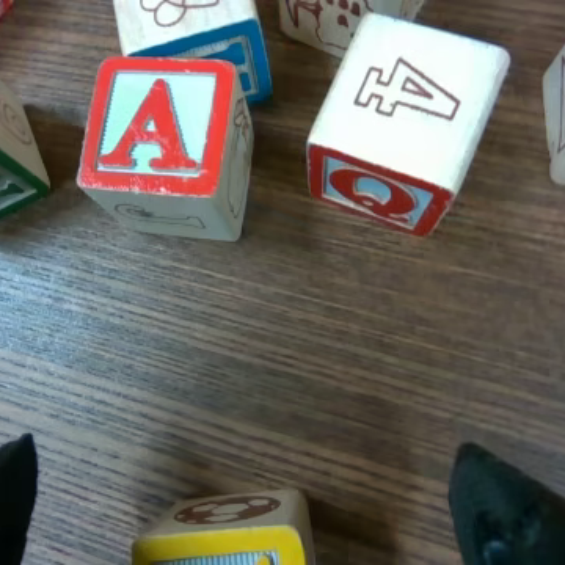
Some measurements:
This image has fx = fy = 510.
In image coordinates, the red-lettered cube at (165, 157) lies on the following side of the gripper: left.
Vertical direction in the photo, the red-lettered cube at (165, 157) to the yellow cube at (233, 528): down.
